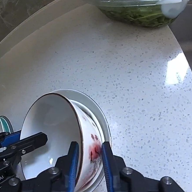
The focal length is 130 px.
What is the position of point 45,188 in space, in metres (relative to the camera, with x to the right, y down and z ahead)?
(-0.026, 0.049, 0.055)

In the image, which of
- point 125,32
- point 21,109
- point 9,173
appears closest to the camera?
point 9,173

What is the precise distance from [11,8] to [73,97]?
41.3cm

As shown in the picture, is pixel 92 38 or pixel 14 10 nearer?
pixel 92 38

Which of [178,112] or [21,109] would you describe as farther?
[21,109]

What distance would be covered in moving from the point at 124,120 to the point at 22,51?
396mm

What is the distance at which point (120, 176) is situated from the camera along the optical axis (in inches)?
2.79

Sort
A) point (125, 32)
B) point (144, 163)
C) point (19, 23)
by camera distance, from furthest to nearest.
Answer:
point (19, 23)
point (125, 32)
point (144, 163)

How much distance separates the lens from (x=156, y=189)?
0.198 feet

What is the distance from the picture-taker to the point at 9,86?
34.5 cm

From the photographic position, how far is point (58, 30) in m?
0.335

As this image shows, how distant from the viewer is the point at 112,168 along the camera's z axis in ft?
0.260

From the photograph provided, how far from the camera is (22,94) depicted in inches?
11.65

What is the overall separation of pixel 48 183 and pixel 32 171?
0.383ft

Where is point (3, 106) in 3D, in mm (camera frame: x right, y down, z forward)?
(-271, 24, 324)

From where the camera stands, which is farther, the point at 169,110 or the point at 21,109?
the point at 21,109

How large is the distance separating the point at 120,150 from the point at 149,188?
113mm

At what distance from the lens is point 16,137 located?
0.546 feet

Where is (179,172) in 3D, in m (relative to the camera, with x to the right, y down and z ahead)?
(0.111, 0.095, 0.128)

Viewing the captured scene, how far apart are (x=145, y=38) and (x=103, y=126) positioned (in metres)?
0.171

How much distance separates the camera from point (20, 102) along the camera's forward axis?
0.290 m

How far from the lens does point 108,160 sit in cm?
8.9

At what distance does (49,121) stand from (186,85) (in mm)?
203
